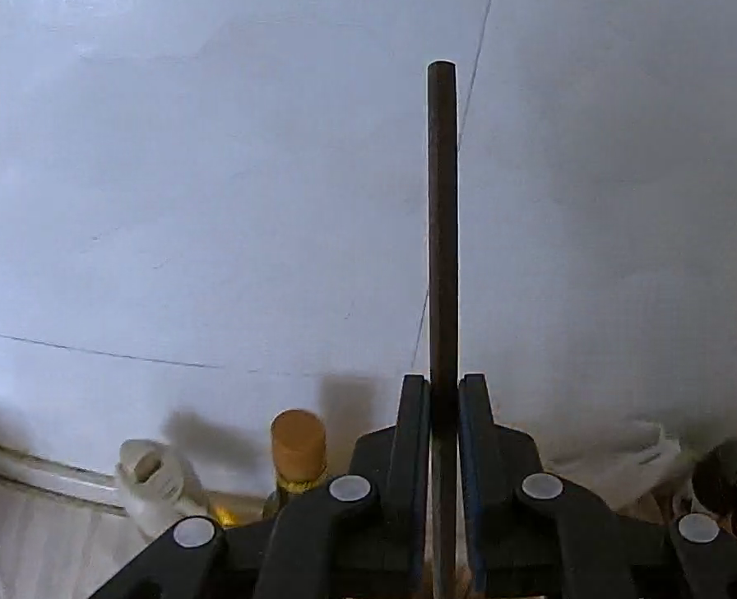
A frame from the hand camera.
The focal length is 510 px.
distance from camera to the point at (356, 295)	27 centimetres
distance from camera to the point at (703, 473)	36 centimetres
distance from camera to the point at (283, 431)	27 centimetres
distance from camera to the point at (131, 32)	17 centimetres
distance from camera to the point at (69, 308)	28 centimetres
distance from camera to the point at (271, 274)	26 centimetres
